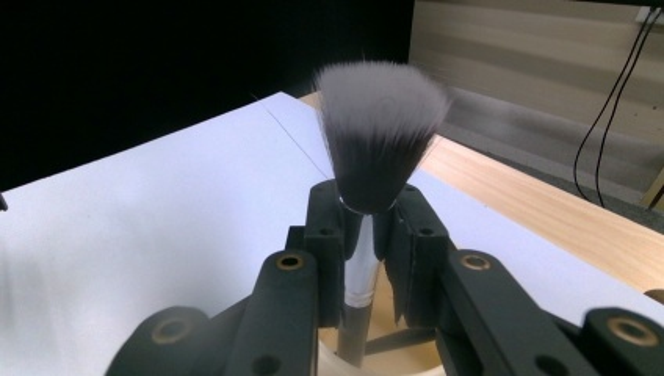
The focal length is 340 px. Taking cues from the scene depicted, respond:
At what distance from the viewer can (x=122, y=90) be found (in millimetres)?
693

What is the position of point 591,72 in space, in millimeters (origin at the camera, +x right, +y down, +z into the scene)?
(854, -375, 1110)

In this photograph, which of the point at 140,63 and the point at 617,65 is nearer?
the point at 140,63

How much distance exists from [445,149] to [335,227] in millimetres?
402

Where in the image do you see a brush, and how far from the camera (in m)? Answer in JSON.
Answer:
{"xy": [376, 157], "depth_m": 0.071}

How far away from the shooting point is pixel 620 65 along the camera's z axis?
1043mm

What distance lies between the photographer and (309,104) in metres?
0.578

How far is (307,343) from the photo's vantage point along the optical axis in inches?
1.93

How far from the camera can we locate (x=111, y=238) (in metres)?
0.339

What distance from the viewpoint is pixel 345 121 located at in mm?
69

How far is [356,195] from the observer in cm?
8.0

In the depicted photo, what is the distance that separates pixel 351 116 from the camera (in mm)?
69

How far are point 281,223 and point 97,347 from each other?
172 mm

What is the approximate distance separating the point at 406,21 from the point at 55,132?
42.70 inches

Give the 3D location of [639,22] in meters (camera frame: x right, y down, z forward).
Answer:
(0.883, -0.470, 0.971)

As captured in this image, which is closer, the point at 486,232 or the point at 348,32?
the point at 486,232

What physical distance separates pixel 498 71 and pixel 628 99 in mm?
431

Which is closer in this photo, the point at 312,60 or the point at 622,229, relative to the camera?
the point at 622,229
